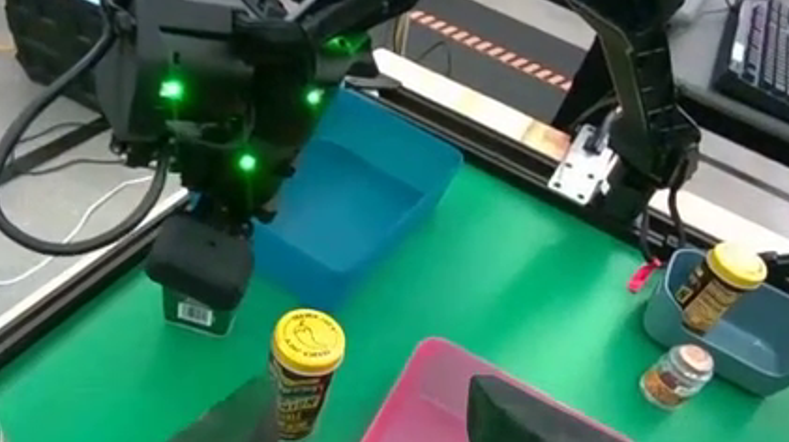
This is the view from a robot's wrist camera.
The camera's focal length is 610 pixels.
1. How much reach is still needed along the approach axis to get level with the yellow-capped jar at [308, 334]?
Approximately 28.1 centimetres.
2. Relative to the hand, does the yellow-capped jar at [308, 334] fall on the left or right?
Easy: left.
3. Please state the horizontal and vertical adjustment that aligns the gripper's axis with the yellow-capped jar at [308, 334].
Go 1.9 centimetres to the left and 11.0 centimetres down.
